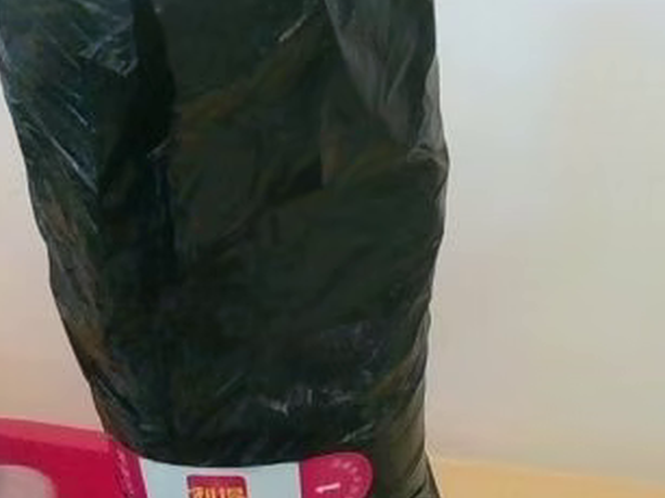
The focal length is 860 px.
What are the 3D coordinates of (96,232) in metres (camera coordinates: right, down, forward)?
(-0.024, -0.002, 0.085)

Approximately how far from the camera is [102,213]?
0.273 ft

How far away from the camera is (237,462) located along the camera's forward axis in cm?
10.0

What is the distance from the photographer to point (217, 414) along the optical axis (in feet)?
0.315

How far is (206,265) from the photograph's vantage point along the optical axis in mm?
86

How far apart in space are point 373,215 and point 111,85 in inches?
1.18

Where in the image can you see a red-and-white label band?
[252, 492]

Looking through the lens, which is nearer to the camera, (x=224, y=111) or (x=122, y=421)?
(x=224, y=111)

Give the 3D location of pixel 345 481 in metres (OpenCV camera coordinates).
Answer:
(0.002, 0.029, 0.105)

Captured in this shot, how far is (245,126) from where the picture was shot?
0.079 meters

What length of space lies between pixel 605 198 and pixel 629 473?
0.144 metres

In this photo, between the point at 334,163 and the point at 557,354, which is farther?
the point at 557,354

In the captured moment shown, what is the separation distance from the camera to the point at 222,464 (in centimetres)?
10.0

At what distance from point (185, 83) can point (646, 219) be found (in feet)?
1.059

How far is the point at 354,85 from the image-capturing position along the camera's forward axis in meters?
0.082

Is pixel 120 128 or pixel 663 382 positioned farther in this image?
pixel 663 382

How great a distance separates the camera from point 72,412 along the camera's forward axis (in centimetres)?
48.8

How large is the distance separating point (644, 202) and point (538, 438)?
0.129 m
